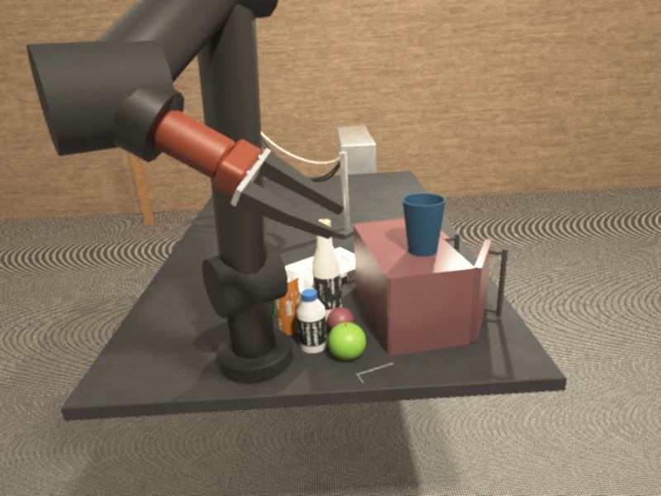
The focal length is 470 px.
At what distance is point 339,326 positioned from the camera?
0.91 meters

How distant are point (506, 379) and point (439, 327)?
15.0 cm

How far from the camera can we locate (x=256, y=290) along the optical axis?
0.82 m

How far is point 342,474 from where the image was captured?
164.5cm

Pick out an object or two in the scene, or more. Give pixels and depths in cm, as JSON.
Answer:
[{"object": "cup", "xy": [423, 222], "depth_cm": 89.6}, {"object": "ball", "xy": [339, 317], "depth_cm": 96.9}, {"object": "bottle", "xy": [326, 274], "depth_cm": 98.1}]

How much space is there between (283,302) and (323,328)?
10.0 cm

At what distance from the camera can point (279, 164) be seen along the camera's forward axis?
546mm

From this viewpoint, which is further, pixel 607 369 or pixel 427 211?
pixel 607 369

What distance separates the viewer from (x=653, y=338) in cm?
226.5

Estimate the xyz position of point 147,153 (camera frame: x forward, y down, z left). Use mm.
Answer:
(508, -102, 197)

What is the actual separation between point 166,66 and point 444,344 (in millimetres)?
702

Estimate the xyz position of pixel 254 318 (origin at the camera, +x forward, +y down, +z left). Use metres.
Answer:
(0.849, 0.127, 0.137)

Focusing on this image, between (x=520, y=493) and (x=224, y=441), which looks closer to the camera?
(x=520, y=493)

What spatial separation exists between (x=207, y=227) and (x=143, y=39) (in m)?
1.18

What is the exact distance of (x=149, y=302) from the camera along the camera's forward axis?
3.846ft

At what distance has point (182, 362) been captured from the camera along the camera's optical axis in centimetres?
93.9

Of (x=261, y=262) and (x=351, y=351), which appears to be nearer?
(x=261, y=262)

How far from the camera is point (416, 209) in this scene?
887 mm
